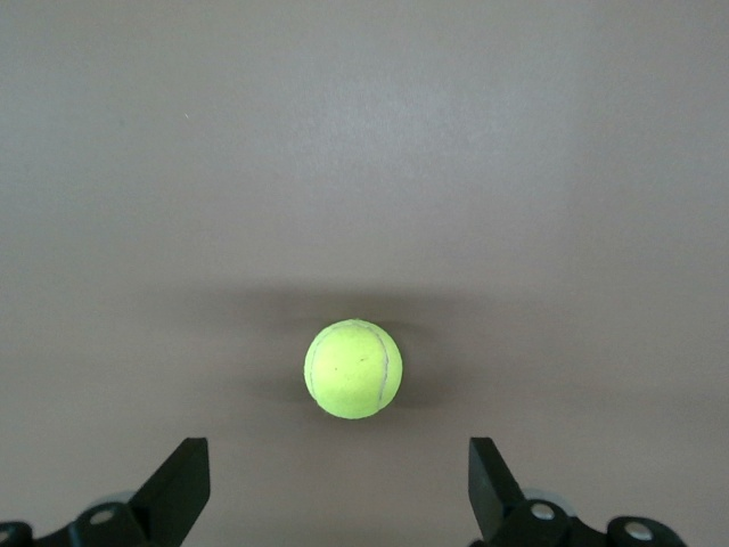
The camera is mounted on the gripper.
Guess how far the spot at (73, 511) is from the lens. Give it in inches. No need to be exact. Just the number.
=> 14
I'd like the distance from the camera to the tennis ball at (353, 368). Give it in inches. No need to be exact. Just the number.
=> 11
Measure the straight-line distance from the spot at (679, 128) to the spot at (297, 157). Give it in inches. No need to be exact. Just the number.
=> 11
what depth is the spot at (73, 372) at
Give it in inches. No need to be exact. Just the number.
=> 13
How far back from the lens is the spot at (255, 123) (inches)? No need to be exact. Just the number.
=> 12
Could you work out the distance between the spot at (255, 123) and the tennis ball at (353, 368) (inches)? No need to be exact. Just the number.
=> 7
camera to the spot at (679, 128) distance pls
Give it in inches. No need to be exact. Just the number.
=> 12
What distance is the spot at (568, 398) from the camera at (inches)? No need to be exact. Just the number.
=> 13
